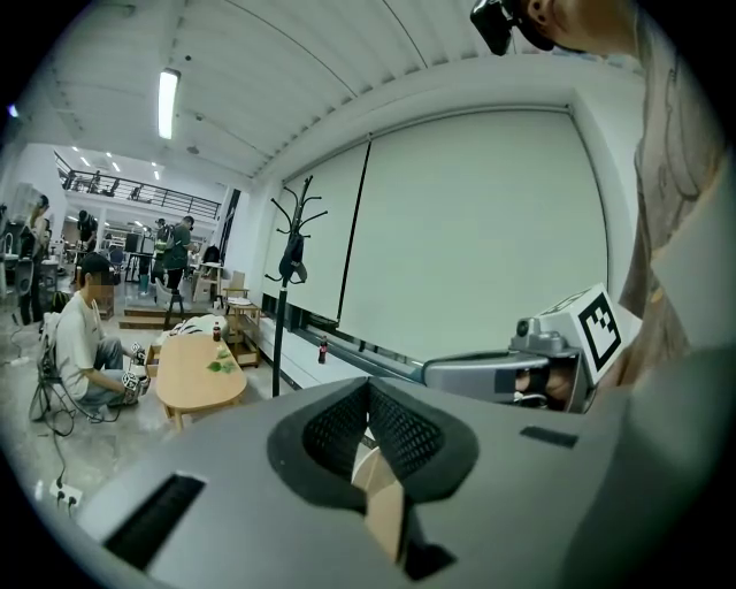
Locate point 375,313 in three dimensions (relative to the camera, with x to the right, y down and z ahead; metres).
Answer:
(0.067, 0.139, 1.247)

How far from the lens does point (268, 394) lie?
4.384 feet

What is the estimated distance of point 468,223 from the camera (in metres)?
0.905

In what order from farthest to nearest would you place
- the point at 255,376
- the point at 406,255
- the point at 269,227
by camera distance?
the point at 269,227 → the point at 255,376 → the point at 406,255

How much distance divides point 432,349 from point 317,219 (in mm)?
1644

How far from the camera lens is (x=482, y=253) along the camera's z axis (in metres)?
0.856

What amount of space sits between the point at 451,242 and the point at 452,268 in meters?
0.163

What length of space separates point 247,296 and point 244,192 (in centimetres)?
235.3

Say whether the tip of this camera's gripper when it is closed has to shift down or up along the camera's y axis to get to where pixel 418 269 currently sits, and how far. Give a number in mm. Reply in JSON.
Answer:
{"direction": "up", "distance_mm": 211}

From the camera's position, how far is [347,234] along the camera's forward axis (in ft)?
4.801

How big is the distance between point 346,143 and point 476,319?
6.935 feet

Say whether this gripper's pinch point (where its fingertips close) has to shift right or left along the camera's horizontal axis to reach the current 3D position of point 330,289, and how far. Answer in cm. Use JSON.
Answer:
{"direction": "left", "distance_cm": 32.7}

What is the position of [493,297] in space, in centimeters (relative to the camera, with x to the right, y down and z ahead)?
(68.5, 1.6, 81.1)

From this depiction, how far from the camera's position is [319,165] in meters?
1.863

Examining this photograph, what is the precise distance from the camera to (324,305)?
5.146 feet

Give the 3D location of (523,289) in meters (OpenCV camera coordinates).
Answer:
(0.817, -0.026, 0.720)

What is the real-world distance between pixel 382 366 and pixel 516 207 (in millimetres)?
1467

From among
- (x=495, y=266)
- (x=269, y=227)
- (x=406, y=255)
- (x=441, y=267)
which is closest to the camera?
(x=495, y=266)

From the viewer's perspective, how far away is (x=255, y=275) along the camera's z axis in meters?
2.425

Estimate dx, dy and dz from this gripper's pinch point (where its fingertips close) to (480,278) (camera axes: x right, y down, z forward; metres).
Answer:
(0.621, -0.138, 0.749)

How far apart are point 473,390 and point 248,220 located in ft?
12.056

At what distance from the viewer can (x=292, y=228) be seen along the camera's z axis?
3.434 ft

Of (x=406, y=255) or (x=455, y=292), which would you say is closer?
(x=455, y=292)

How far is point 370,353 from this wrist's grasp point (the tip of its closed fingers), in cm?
170.1

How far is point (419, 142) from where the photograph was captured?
110.5 cm

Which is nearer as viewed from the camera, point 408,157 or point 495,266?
point 495,266

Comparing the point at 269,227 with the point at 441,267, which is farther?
the point at 269,227
